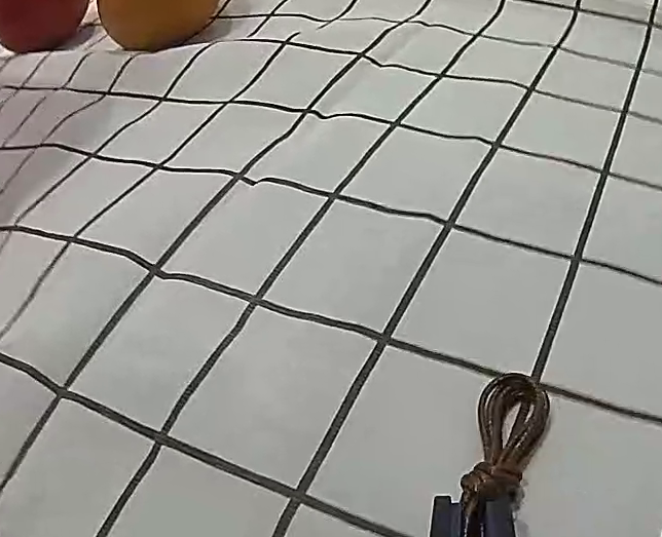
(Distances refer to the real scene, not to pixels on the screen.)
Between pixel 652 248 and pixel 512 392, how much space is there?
0.070 m

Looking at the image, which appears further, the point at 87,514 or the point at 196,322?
the point at 196,322

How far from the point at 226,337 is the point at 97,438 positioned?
4.3 cm

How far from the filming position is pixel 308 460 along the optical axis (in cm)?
13.6

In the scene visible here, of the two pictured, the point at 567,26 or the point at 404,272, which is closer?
the point at 404,272

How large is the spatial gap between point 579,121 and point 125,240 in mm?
166

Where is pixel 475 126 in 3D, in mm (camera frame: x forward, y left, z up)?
(223, -51, 53)

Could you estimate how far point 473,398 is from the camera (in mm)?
141

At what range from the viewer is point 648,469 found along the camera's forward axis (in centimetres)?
12.0

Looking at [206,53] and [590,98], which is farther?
[206,53]

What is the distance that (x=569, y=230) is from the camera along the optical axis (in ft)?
0.585

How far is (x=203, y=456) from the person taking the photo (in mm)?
140

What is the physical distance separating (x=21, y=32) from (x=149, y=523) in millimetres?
342

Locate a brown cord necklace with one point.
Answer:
(510, 425)

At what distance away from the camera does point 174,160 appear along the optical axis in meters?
0.233

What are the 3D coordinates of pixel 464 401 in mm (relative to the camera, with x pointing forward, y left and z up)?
(141, -30, -31)

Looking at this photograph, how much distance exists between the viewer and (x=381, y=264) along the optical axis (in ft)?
0.578

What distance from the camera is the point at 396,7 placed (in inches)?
12.47
